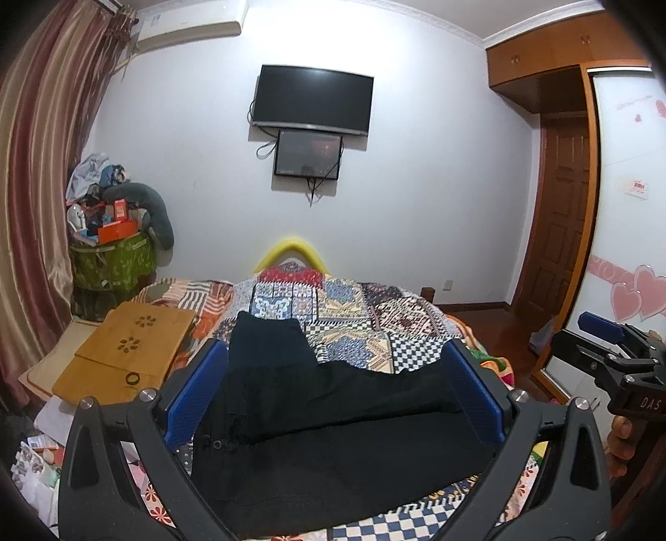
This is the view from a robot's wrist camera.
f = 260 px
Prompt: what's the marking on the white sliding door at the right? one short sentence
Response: It has pink hearts on it.

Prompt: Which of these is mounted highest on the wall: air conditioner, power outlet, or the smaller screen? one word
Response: Air-conditioner

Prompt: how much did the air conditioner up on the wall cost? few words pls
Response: Can't tell from the photo.

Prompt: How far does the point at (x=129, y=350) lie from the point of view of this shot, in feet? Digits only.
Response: 1.7

